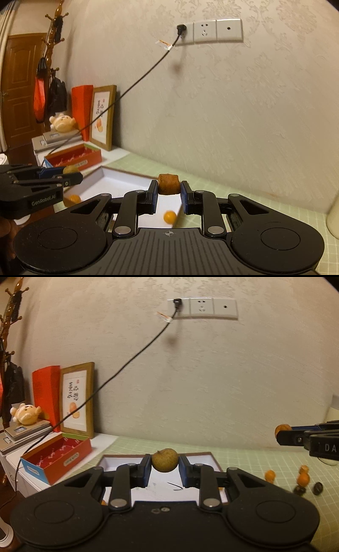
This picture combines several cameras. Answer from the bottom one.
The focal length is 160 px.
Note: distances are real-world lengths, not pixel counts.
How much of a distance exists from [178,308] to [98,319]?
384 mm

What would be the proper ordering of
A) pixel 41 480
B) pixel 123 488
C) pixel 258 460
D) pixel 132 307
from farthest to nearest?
pixel 132 307 → pixel 258 460 → pixel 41 480 → pixel 123 488

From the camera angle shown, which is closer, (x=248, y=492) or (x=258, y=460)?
(x=248, y=492)

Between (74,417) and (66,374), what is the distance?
23.6 centimetres

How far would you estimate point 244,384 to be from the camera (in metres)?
0.513

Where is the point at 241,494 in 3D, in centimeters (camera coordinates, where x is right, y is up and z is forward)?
(3.6, -3.5, 6.4)

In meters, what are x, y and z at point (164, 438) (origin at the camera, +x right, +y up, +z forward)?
(-0.008, -0.076, 0.661)

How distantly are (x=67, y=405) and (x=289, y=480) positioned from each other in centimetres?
98.7

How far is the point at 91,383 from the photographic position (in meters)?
0.630

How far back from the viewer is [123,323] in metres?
0.562

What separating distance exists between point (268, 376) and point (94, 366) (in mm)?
742

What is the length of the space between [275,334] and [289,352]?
8.8 centimetres

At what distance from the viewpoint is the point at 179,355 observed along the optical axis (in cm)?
54.7

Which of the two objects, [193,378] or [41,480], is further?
[193,378]

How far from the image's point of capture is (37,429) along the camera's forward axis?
62.7 cm

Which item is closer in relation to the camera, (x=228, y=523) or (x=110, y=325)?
(x=228, y=523)

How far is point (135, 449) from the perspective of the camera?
564mm

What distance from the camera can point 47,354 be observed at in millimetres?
740

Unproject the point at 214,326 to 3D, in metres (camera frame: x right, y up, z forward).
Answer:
(0.174, 0.339, 0.479)

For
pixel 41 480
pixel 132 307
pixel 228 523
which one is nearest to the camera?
pixel 228 523

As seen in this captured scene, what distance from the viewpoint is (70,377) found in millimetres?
666

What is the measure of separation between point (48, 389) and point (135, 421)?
20.57 inches

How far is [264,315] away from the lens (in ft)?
1.328
